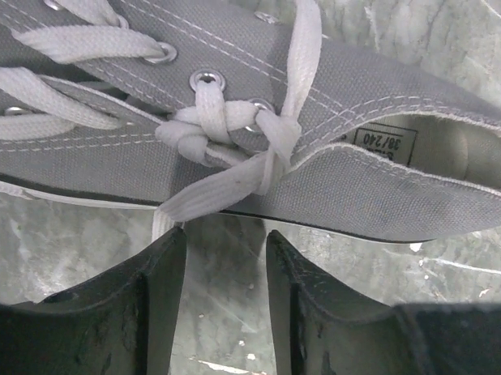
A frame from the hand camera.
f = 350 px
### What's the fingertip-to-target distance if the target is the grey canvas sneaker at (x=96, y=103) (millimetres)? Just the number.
77

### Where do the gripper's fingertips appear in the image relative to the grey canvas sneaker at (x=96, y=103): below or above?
below

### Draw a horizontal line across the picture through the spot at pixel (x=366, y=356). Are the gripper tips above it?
yes

